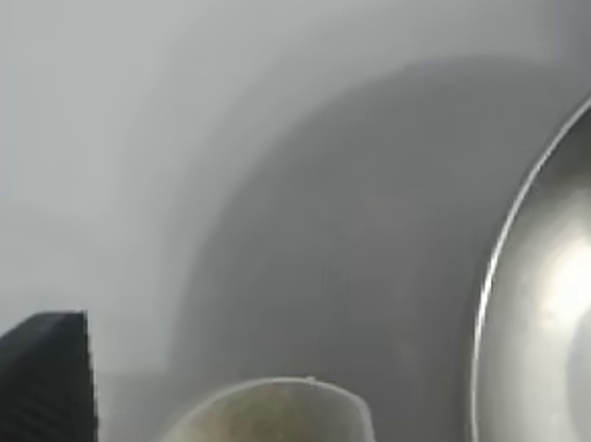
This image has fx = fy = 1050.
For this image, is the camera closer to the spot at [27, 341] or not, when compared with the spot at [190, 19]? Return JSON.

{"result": true}

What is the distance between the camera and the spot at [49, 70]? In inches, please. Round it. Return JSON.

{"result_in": 13}

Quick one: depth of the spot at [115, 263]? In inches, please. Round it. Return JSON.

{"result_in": 13}

